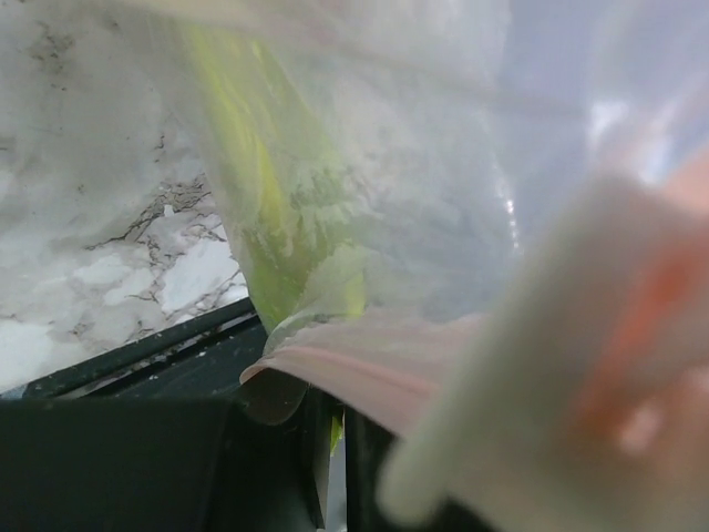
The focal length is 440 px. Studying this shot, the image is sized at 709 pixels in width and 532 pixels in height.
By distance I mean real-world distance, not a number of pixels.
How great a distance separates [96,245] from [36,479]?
0.652ft

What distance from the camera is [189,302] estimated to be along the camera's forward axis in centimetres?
26.3

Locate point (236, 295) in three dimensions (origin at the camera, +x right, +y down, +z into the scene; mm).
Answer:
(-83, 17, 298)

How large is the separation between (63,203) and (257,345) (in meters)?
0.188

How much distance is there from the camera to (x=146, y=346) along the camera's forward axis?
0.251m

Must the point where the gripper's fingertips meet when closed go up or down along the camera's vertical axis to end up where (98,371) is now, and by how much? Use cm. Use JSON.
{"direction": "down", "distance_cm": 3.5}

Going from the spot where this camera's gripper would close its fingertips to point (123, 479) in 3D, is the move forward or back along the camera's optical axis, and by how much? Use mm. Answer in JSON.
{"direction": "back", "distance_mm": 119}

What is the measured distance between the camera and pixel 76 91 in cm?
17.0

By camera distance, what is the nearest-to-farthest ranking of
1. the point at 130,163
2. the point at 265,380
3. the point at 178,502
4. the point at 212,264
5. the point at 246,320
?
the point at 178,502, the point at 265,380, the point at 130,163, the point at 212,264, the point at 246,320

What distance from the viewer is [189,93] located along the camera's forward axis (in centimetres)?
19.6

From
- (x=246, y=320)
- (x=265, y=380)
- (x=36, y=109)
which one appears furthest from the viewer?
(x=246, y=320)

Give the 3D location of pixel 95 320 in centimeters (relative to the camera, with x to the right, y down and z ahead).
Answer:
(-13.0, 2.5, 21.4)

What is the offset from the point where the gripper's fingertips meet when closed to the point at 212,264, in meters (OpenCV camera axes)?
(-0.084, -0.023, 0.119)

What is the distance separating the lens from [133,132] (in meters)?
0.195

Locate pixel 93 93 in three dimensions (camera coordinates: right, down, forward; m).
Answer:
(-0.108, -0.073, 0.175)

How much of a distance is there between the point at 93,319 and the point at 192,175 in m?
0.088

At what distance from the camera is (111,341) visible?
226 millimetres

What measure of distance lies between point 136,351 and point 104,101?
0.137 meters

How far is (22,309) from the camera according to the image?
0.183 metres

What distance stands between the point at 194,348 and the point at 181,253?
76 millimetres

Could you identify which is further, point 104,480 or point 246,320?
point 246,320

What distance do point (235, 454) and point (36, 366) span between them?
0.693 feet

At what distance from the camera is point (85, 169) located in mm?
183

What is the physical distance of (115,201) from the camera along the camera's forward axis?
20.0cm

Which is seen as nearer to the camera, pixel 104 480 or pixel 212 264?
pixel 104 480

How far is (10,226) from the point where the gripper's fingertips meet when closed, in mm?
136
